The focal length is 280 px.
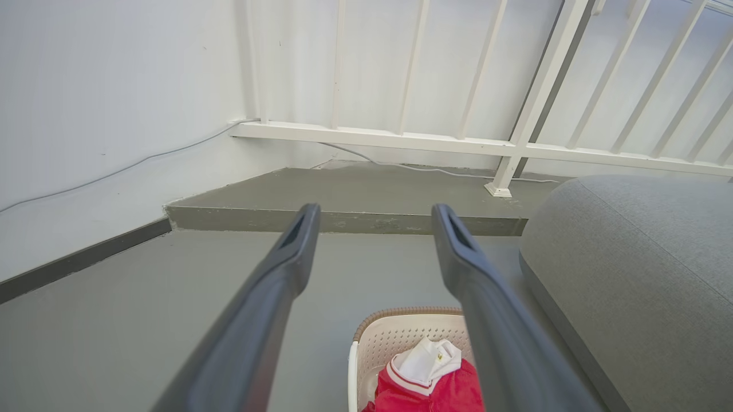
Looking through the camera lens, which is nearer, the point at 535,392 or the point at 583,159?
the point at 535,392

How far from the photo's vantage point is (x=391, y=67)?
936 millimetres

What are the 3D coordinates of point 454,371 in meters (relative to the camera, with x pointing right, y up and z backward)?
(0.140, -0.272, -0.427)

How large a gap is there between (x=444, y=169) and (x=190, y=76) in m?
0.84

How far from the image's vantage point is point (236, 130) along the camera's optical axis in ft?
2.44

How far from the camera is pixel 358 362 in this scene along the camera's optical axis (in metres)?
0.40

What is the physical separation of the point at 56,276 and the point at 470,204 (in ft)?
3.48

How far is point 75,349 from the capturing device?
463mm

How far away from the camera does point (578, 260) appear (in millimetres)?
508

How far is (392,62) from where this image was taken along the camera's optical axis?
926mm

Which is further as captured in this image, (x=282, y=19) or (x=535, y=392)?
(x=282, y=19)

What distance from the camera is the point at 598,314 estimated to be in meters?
0.46

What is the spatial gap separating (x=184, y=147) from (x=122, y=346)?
1.427ft

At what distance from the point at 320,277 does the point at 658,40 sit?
1195 mm

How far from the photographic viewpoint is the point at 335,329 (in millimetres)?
567

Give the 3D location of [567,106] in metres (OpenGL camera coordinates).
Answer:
(0.728, 0.323, -0.979)

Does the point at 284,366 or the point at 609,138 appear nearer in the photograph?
the point at 284,366
